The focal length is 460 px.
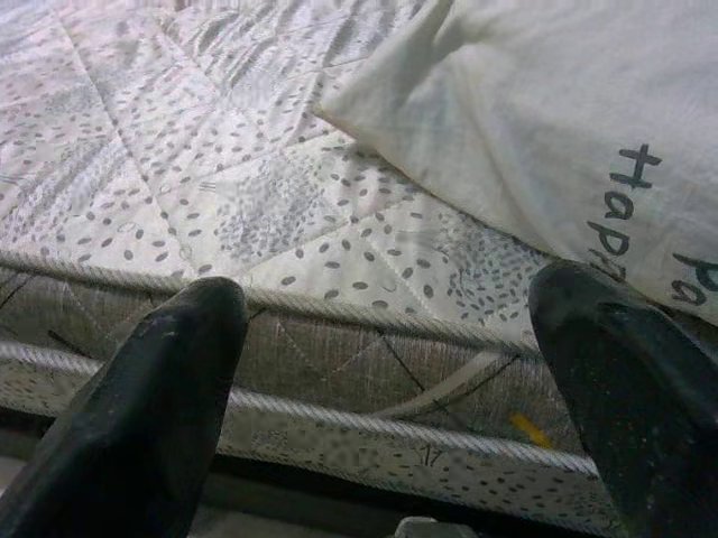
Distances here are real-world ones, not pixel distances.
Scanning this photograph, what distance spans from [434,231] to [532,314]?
19.6 centimetres

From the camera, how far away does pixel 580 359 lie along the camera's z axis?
79 millimetres

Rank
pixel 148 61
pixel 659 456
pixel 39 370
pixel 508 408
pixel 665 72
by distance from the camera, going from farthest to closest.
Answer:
pixel 148 61 → pixel 39 370 → pixel 508 408 → pixel 665 72 → pixel 659 456

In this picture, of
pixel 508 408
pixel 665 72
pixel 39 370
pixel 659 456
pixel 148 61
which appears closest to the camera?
pixel 659 456

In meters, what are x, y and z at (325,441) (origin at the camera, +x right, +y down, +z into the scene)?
(-0.025, 0.124, 0.328)

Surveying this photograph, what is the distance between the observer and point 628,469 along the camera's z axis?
0.07 metres

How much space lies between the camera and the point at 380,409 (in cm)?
27.2

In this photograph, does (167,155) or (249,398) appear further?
(167,155)

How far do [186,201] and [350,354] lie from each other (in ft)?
0.53

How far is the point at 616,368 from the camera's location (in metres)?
0.07

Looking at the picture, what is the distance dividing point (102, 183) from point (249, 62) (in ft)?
0.67

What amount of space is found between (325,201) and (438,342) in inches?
5.05

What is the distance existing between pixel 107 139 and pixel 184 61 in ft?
0.47

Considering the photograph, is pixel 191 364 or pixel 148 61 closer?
pixel 191 364

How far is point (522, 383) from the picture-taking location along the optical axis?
0.24 metres

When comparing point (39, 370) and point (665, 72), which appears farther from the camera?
point (39, 370)

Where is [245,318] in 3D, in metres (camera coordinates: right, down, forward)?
(-0.027, 0.012, 0.106)

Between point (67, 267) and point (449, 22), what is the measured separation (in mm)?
276

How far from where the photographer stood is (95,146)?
366 millimetres

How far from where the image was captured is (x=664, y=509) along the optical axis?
0.06m

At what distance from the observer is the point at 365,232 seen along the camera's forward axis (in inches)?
11.65

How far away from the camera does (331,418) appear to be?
0.932ft

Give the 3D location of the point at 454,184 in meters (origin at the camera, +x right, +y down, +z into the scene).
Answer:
(0.062, -0.055, 0.299)
